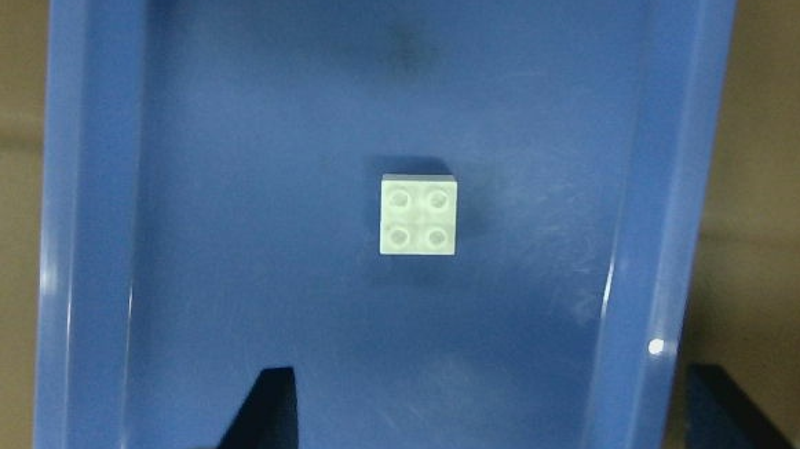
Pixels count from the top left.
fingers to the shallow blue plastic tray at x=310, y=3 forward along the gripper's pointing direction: 158 millimeters.
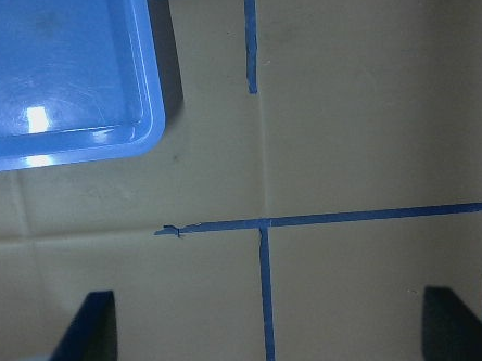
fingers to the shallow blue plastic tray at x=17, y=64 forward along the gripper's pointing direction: 321 millimeters.
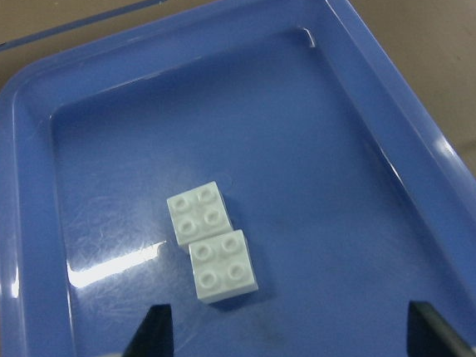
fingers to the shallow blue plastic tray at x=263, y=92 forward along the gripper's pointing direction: 140 millimeters.
